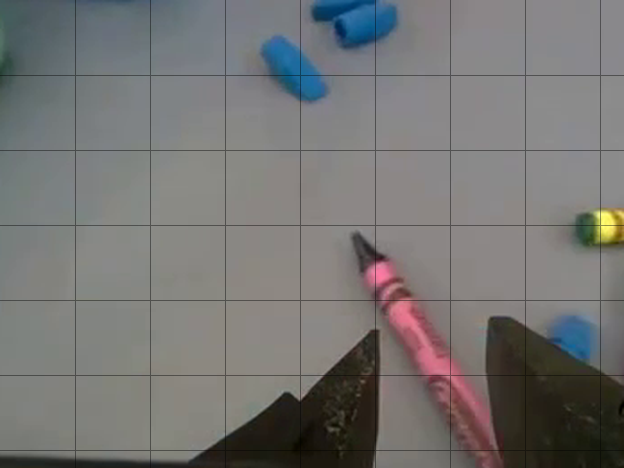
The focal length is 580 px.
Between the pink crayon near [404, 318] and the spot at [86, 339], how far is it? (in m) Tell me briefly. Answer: It's about 0.078 m.
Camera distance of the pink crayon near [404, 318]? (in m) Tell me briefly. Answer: Close to 0.136 m.
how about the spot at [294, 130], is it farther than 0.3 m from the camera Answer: no
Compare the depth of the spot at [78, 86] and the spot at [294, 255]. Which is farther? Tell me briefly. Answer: The more distant is the spot at [78, 86].
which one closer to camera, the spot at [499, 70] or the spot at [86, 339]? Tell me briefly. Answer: The closer one is the spot at [86, 339].
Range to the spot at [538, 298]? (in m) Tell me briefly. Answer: Roughly 0.141 m.
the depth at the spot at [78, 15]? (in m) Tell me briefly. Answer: Maybe 0.228 m.
